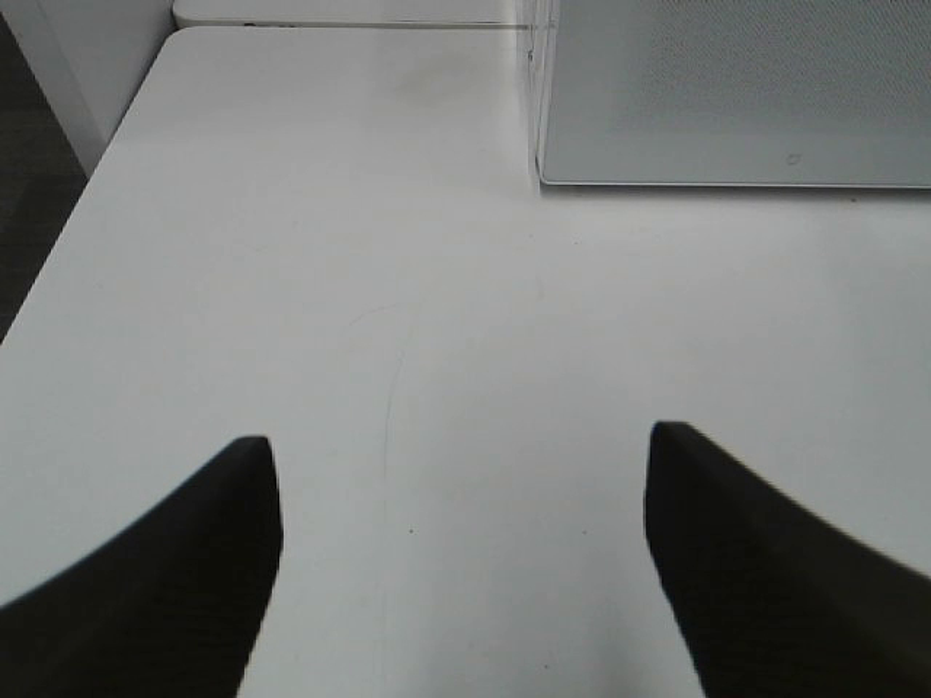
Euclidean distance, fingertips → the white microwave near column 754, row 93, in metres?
It measures 0.422 meters.
